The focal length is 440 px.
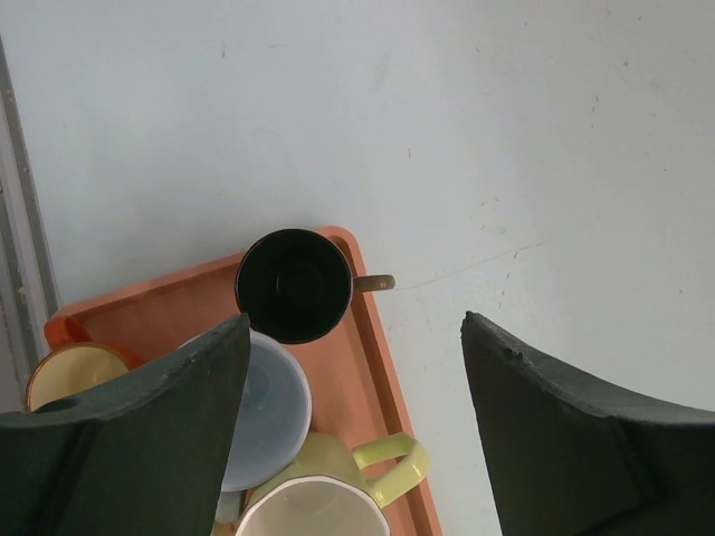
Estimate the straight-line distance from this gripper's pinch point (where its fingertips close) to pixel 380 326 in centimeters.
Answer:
17.8

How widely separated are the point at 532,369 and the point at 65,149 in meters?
0.380

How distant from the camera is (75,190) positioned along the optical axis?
1.103 ft

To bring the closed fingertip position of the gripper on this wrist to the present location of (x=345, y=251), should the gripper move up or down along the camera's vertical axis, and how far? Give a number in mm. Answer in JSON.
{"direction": "up", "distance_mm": 32}

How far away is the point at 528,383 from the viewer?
9.1 cm

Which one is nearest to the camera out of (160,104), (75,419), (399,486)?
(75,419)

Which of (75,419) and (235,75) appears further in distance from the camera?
(235,75)

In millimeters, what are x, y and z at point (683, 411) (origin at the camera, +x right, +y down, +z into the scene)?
(51, 22, 69)

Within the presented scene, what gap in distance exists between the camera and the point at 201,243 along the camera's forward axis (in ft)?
1.134

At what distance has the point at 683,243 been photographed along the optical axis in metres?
0.397

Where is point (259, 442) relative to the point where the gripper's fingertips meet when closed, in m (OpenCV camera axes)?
(-0.055, 0.078, 0.094)

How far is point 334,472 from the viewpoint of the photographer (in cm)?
22.6

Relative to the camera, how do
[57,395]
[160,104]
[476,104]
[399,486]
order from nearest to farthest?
1. [399,486]
2. [57,395]
3. [160,104]
4. [476,104]

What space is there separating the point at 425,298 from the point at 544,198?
0.461ft

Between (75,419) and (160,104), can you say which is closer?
(75,419)

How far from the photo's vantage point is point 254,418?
27.6 cm

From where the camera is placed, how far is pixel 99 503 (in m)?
0.066

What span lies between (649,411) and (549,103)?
38.6 centimetres

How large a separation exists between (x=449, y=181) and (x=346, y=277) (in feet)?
0.535

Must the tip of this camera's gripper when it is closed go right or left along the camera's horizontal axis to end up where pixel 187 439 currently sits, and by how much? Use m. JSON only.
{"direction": "left", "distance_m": 0.037}

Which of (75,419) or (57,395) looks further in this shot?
(57,395)

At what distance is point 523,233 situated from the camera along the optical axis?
1.245ft

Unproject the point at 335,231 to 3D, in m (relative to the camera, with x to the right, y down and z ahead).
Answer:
(-0.019, -0.029, 0.324)

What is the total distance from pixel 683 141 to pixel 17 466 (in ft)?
1.676

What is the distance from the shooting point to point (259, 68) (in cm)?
36.0

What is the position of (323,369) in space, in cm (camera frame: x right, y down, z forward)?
(-2.9, 7.5, 33.5)

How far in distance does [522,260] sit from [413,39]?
0.214m
